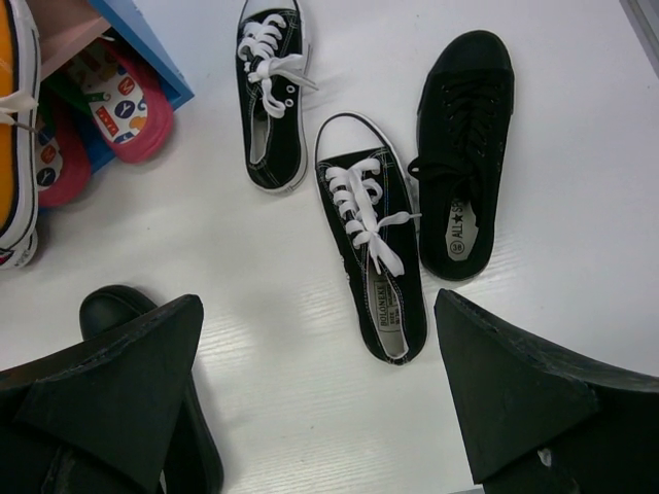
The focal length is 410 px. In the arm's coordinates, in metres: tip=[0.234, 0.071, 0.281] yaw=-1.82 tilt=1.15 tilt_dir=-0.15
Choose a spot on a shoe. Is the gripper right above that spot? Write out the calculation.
Shoe: pixel (465, 108)
Spot straight below the gripper: (381, 334)
Error right in the image ≈ 0.085 m
Error up in the image ≈ 0.200 m
Image right, in the arm's axes = (cos(yaw), sin(yaw)) = (cos(-1.82), sin(-1.82)) = (-0.247, -0.969)
Image up, in the arm's axes = (-sin(yaw), cos(yaw)) = (0.969, -0.247)
Move = error right · image right + error up · image up = 0.085 · (-0.247, -0.969) + 0.200 · (0.969, -0.247) = (0.173, -0.132) m
Target = tip + move = (0.234, 0.071) + (0.173, -0.132) = (0.407, -0.061) m
Distance to move = √(0.173² + (-0.132)²) = 0.218 m
Lined up (within 0.02 m)? 0.218 ≥ 0.02, so no
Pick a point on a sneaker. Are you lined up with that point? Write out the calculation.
Sneaker: pixel (273, 43)
Spot straight below the gripper: (381, 334)
Error right in the image ≈ -0.099 m
Error up in the image ≈ 0.299 m
Image right, in the arm's axes = (cos(yaw), sin(yaw)) = (cos(-1.82), sin(-1.82)) = (-0.247, -0.969)
Image up, in the arm's axes = (-sin(yaw), cos(yaw)) = (0.969, -0.247)
Move = error right · image right + error up · image up = -0.099 · (-0.247, -0.969) + 0.299 · (0.969, -0.247) = (0.314, 0.022) m
Target = tip + move = (0.234, 0.071) + (0.314, 0.022) = (0.548, 0.093) m
Distance to move = √(0.314² + 0.022²) = 0.315 m
Lined up (within 0.02 m)? 0.315 ≥ 0.02, so no
